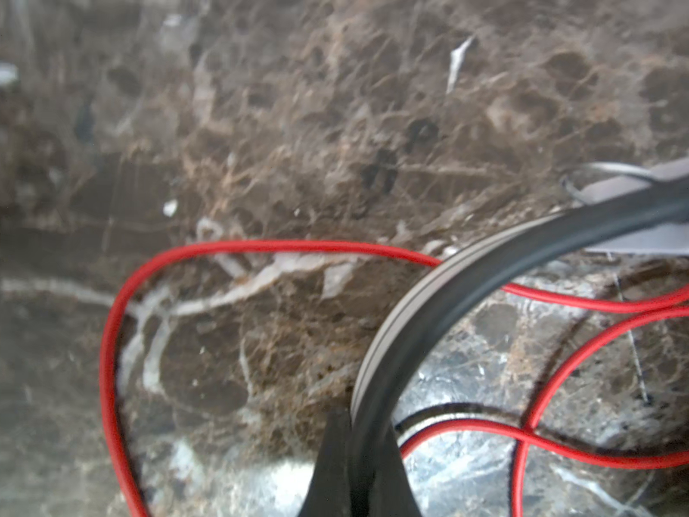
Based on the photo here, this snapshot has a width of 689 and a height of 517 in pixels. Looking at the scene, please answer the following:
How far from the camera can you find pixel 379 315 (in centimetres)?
9.8

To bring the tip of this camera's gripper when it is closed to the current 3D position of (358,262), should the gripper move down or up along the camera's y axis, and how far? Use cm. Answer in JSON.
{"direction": "up", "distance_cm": 5.0}

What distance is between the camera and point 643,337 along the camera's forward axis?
0.104 m

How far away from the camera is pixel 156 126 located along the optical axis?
3.53 inches

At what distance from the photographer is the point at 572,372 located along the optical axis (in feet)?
0.338

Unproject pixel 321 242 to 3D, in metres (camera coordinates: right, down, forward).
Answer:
(-0.007, -0.005, 0.094)

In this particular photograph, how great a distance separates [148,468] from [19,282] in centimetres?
6.7

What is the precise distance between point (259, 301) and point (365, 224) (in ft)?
0.137

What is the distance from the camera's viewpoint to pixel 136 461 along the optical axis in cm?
9.6

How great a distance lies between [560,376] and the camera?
100 mm

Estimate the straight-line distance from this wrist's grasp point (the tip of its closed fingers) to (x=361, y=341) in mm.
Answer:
25

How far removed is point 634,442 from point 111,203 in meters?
0.200

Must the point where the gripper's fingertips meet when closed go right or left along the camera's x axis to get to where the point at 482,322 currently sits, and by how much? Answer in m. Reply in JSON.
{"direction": "right", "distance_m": 0.045}

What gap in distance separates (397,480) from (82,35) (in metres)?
0.140

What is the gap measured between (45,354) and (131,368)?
0.025 meters

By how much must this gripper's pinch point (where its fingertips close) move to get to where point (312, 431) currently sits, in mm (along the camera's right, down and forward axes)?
(-14, 4, 5)

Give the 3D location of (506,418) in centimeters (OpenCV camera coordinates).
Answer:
(5.9, 5.4, 10.3)

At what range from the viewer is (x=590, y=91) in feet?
0.317

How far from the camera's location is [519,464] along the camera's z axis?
102 mm

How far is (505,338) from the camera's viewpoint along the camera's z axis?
10.1 centimetres

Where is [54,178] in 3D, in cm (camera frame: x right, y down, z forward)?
(-8.6, -2.2, 8.9)

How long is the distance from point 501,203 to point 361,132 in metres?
0.053
